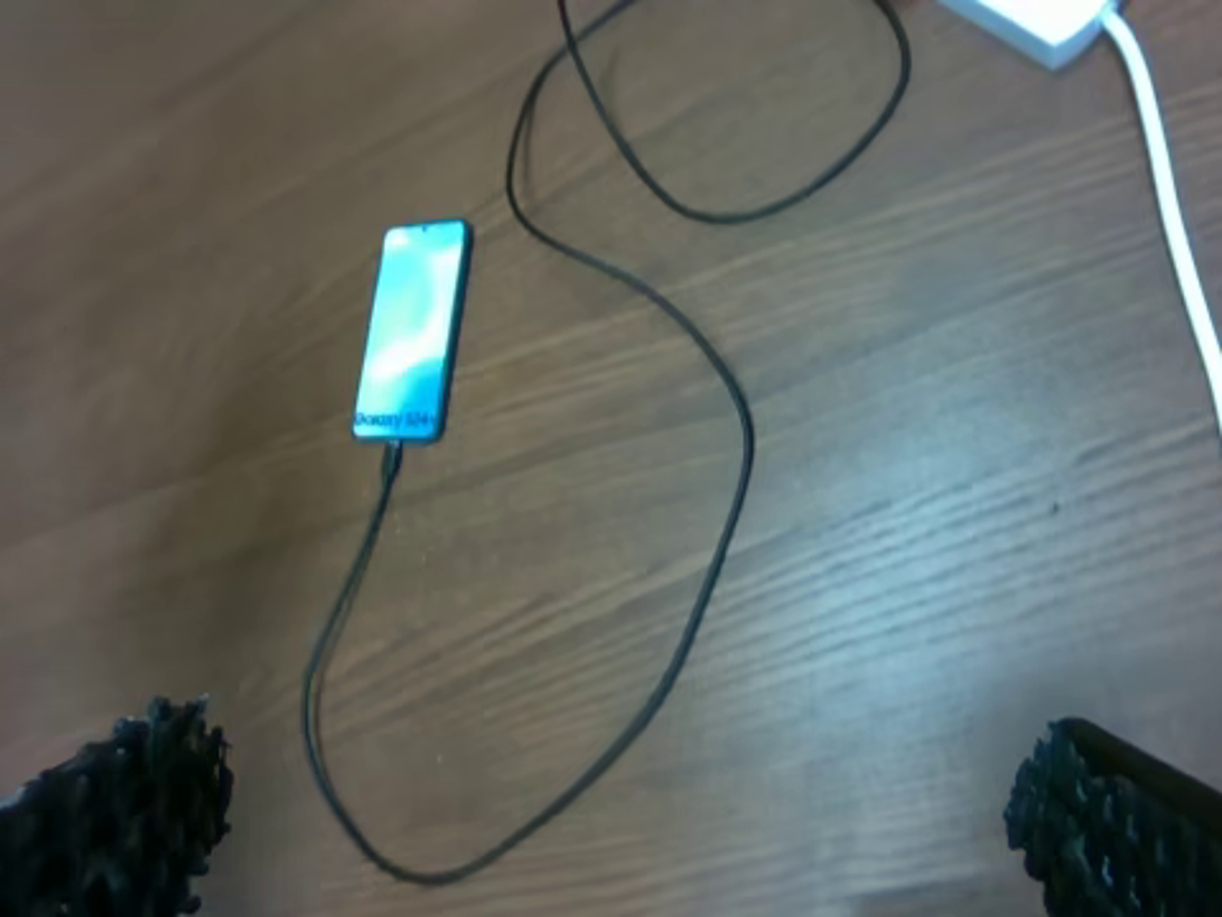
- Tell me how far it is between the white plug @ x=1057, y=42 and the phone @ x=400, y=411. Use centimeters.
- I'd say 44.2 centimeters.
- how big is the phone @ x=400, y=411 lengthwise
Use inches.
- Roughly 6.2 inches.
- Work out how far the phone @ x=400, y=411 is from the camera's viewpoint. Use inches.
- Close to 22.2 inches.
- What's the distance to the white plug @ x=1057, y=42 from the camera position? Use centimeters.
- The depth is 41.8 centimeters.
